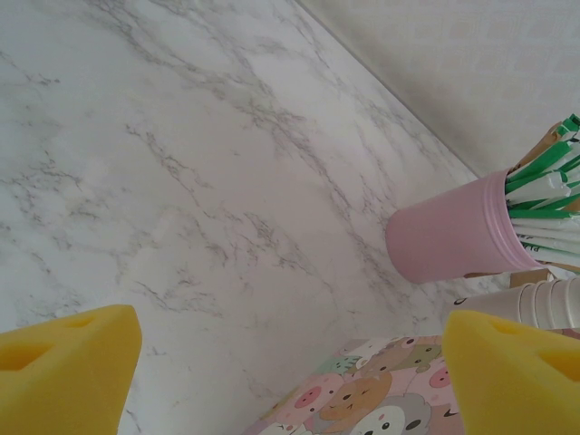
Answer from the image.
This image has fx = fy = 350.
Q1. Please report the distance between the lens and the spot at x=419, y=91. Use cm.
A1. 57.9

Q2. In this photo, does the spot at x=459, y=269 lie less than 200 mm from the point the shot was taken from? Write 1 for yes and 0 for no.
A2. 0

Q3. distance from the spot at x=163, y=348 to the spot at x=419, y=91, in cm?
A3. 53.3

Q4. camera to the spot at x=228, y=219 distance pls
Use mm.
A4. 356

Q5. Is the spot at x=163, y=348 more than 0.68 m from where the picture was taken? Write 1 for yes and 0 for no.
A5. 0

